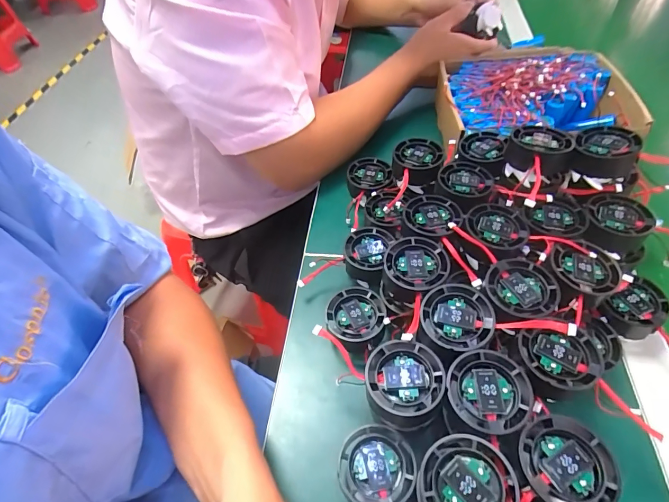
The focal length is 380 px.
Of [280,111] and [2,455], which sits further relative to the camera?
[280,111]

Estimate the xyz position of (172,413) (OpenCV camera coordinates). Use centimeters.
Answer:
(-11.9, 11.9, 28.2)

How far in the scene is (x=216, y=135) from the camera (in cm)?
43.5

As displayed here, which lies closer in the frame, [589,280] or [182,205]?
[589,280]

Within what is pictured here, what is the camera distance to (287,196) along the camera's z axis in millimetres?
615

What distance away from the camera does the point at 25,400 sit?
19.1cm

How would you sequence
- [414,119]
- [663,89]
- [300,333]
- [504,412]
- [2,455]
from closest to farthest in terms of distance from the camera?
[2,455], [504,412], [300,333], [414,119], [663,89]

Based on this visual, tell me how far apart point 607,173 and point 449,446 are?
27.3 centimetres

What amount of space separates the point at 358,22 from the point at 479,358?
66.4cm

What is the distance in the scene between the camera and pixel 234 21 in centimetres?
35.7

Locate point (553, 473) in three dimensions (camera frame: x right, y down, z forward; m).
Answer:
(0.126, 0.129, 0.222)

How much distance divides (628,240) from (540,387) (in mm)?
163

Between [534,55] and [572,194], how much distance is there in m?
0.243

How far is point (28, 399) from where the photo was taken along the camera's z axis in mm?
192

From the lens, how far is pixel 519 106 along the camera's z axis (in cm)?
44.2

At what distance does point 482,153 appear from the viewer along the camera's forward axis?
39.6cm

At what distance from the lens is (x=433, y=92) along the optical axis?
0.563m

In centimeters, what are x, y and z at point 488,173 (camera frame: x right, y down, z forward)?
(14.9, -7.5, 37.3)

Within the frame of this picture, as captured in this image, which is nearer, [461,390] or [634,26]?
[461,390]

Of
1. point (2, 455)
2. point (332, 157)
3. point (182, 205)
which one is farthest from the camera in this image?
point (182, 205)

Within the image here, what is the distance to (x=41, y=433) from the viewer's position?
18.9cm

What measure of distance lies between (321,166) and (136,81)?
0.849 ft

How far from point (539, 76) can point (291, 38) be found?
288 mm
